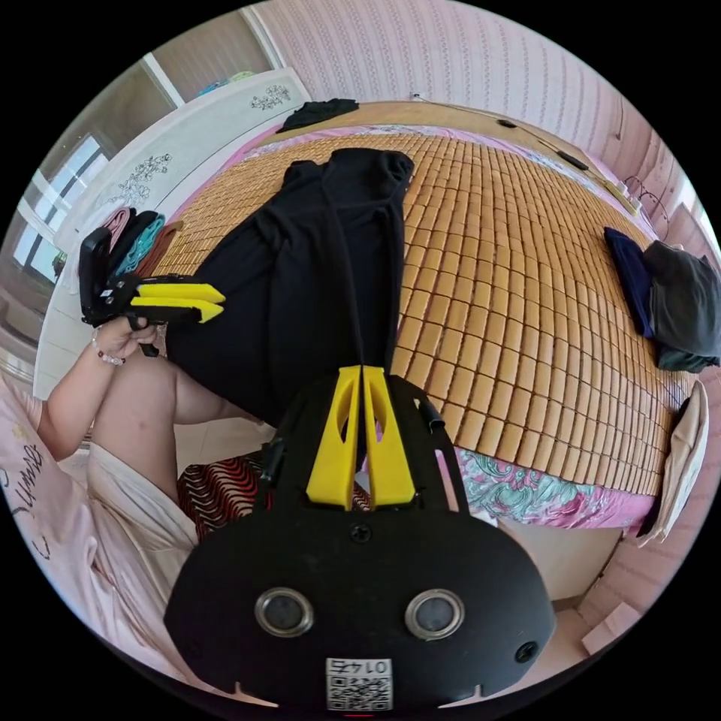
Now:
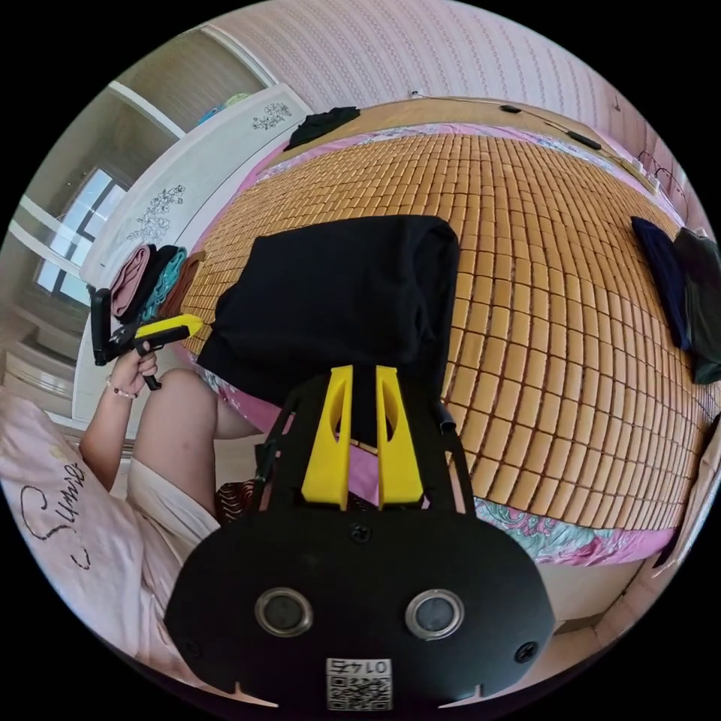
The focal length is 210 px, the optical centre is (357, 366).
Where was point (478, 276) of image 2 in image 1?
[464, 256]
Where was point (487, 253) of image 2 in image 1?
[473, 239]
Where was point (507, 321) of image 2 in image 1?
[488, 294]
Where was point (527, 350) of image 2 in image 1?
[506, 319]
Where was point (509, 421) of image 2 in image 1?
[492, 378]
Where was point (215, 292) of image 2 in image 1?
[191, 260]
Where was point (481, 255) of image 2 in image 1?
[467, 240]
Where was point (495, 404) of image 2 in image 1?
[479, 362]
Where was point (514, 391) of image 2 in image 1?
[495, 352]
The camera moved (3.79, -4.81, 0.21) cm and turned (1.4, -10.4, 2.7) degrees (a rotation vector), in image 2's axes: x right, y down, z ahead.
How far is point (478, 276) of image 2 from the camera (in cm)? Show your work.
In image 1: (464, 256)
Lens distortion: too large to triangulate
Estimated depth ~ 24.0 cm
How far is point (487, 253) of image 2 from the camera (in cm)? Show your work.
In image 1: (473, 239)
Lens distortion: too large to triangulate
Estimated depth ~ 24.2 cm
